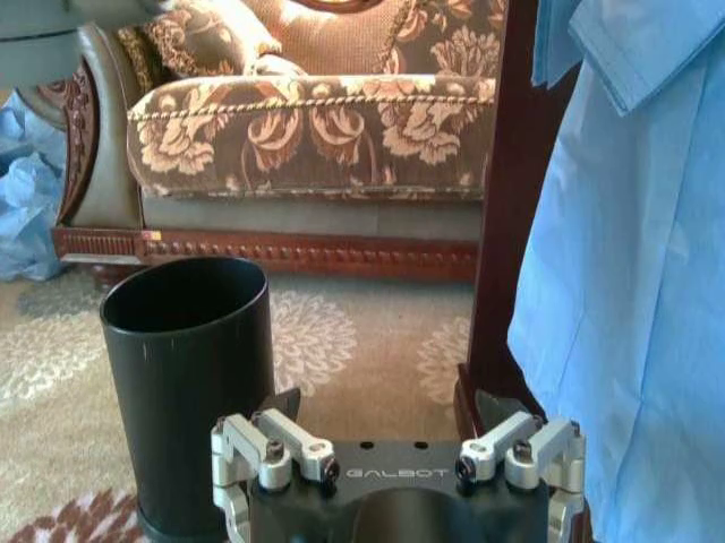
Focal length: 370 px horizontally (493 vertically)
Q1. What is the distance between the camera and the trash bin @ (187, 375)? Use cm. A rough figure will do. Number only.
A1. 45

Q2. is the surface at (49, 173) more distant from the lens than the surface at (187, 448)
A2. Yes.

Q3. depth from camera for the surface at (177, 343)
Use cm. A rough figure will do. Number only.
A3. 44

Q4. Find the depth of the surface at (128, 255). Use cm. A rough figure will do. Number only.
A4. 105

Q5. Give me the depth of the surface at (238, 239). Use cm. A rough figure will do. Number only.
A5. 104

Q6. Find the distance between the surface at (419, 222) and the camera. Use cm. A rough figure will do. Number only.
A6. 101

